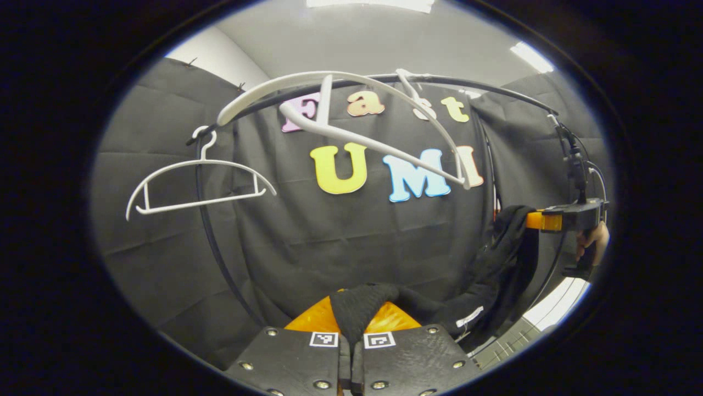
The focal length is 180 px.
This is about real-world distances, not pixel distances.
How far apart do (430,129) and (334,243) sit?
977 mm

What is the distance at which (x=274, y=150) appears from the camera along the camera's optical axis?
0.956m

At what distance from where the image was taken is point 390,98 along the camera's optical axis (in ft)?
3.141

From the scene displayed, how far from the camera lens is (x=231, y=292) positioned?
2.072ft

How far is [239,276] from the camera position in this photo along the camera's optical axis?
737 mm

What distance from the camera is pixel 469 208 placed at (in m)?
0.943

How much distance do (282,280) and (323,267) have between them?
27.3cm

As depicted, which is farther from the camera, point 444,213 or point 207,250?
point 444,213

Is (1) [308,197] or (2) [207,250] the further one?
(1) [308,197]

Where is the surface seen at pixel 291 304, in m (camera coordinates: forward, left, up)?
(0.849, 0.365, -0.726)

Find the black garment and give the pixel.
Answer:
(484, 286)

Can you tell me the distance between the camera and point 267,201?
3.058 feet

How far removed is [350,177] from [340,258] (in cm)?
52.2

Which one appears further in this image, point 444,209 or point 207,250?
point 444,209

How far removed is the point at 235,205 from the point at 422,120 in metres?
1.307

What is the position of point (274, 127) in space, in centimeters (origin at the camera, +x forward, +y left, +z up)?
(96.0, 49.2, 52.8)

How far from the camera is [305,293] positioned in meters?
0.866

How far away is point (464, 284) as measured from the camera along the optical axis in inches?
34.91
